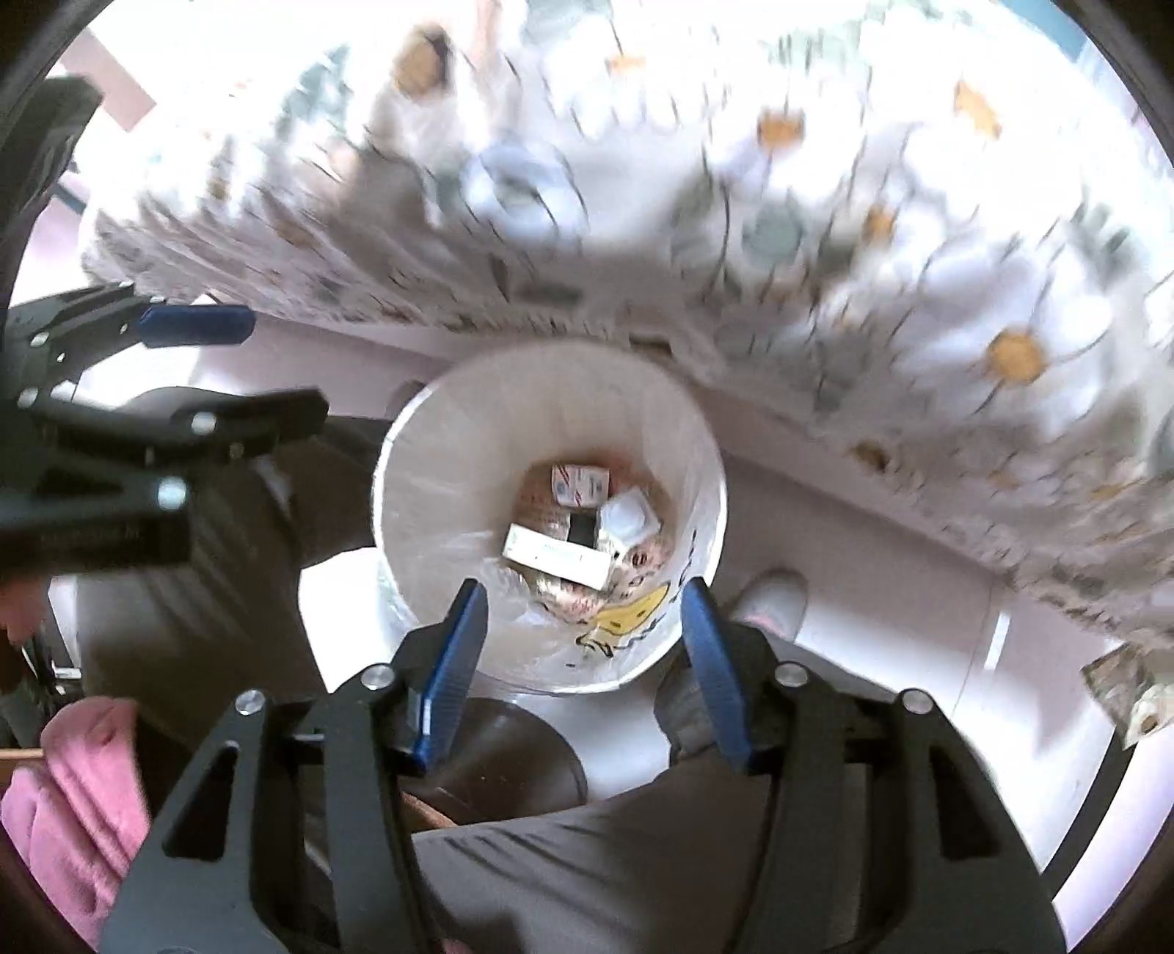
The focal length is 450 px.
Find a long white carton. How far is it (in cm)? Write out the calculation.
Position in the image: (558, 558)
Edge pixels: (506, 539), (609, 574)
Span in the image = sqrt((609 - 506)**2 + (574 - 539)**2) = 109 px
True span ~ 12.1 cm
Distance from the camera = focal length * true span / span in the image = 450 * 12.1 / 109 = 50.0 cm
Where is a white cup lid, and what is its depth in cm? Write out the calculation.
Position in the image: (628, 518)
Edge pixels: (600, 534), (651, 506)
Span in the image = sqrt((651 - 600)**2 + (534 - 506)**2) = 58 px
True span ~ 6.7 cm
Distance from the camera = focal length * true span / span in the image = 450 * 6.7 / 58 = 52.0 cm
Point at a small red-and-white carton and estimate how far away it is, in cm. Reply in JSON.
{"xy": [580, 485], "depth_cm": 51.9}
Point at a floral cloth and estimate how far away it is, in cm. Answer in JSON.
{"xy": [881, 221], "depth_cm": 8.5}
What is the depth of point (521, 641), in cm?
35.8
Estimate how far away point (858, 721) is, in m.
0.064
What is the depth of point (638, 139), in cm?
10.3
